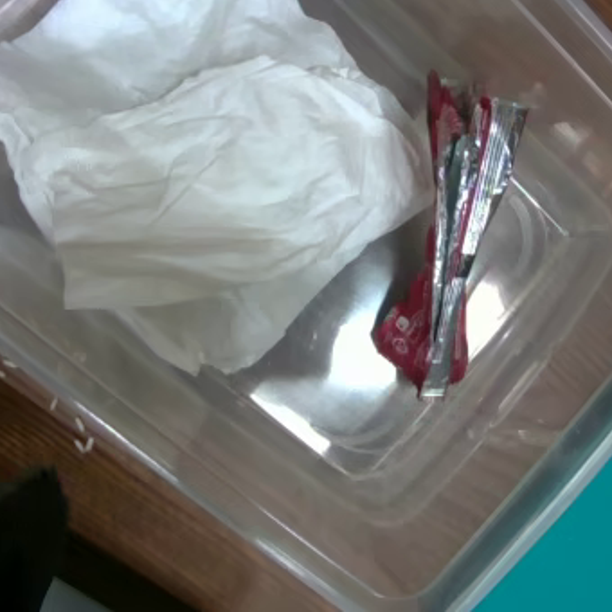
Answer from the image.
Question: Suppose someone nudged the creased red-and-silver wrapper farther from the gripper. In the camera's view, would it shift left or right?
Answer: right

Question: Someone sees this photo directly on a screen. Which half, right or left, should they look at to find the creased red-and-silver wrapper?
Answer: right

